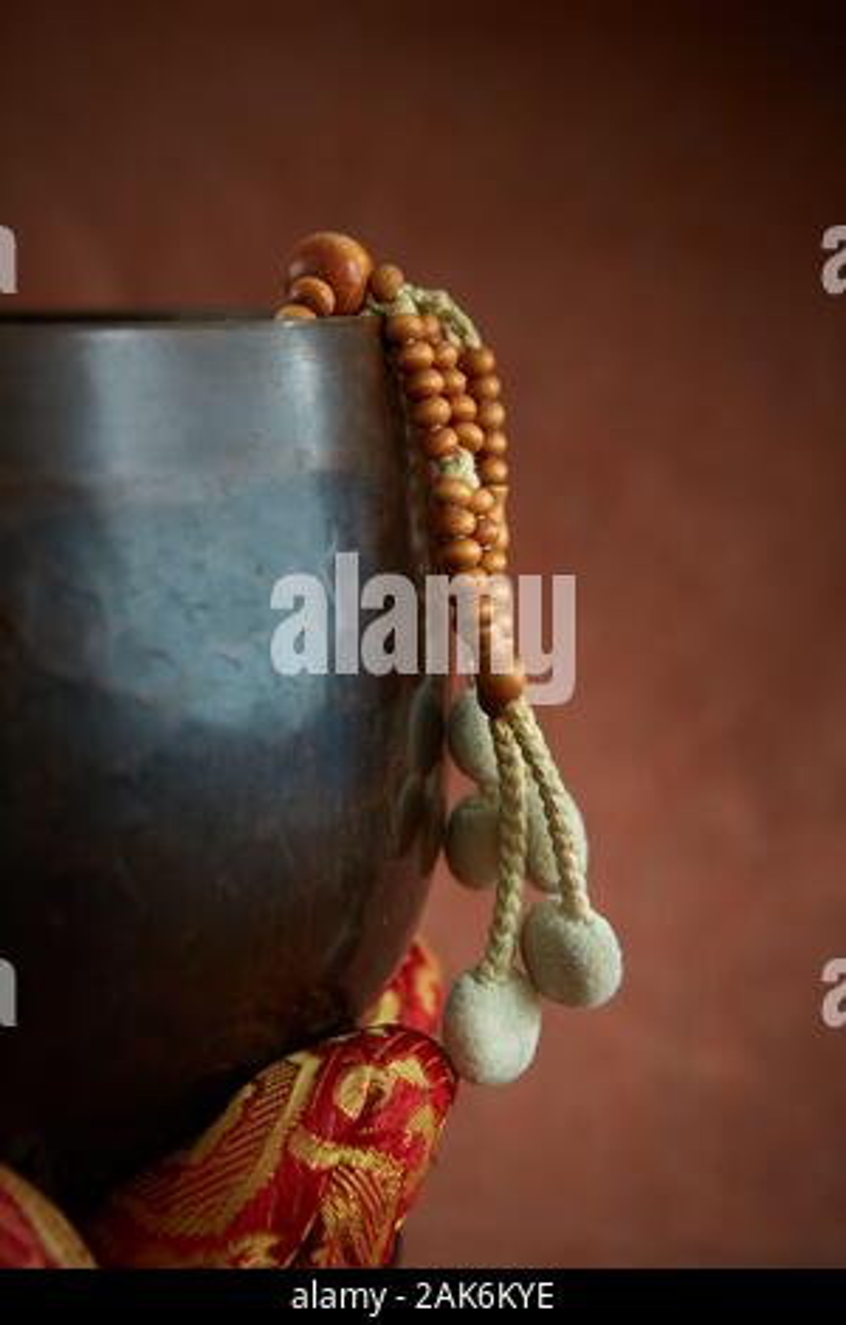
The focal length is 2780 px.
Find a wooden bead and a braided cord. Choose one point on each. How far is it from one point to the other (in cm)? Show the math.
Wooden bead: pixel (334, 266), depth: about 51.1 cm
Braided cord: pixel (506, 858), depth: about 51.0 cm
Offset across the image: about 11.3 cm
Depth offset = 51.1 - 51.0 = 0.1 cm
Straight-line distance = sqrt(offset across the image^2 + depth offset^2) = sqrt(11.3^2 + 0.1^2) = 11.3 cm
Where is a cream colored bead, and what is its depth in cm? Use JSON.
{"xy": [492, 1027], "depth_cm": 50.1}
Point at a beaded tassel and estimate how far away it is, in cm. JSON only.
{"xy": [492, 706], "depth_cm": 50.4}
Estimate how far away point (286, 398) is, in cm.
47.8
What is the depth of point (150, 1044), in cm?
47.8
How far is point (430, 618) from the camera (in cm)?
51.1
